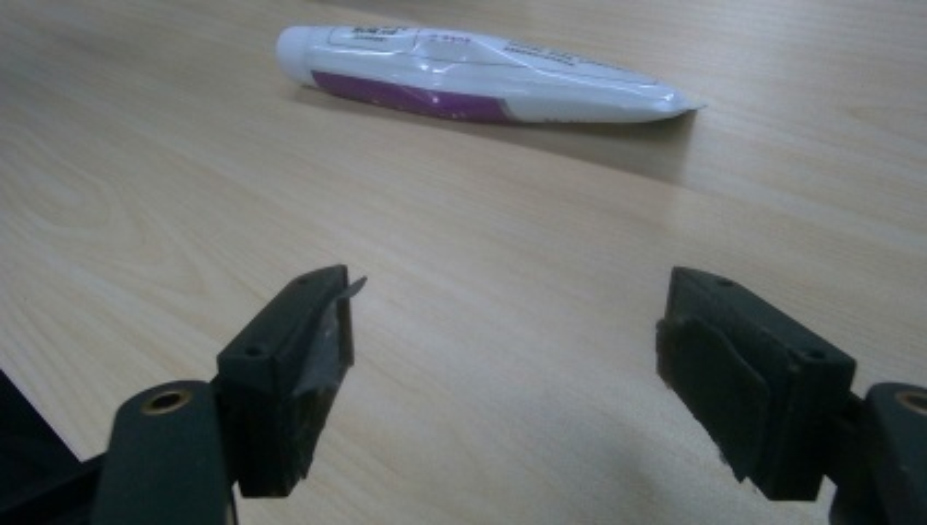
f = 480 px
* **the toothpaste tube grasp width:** 3.3 cm
